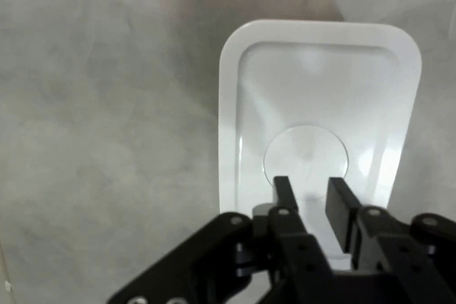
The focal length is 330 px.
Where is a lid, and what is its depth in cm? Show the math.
Pixel: (314, 80)
Endpoints: (218, 113), (400, 156)
Apparent size = √((400 - 218)² + (156 - 113)²) = 187 px
Physical size ≈ 10.5 cm
Distance from the camera = focal length · physical size / apparent size = 330 · 10.5 / 187 = 18.5 cm
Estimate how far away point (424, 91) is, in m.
0.326
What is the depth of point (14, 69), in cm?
35.8
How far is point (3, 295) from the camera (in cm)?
56.7
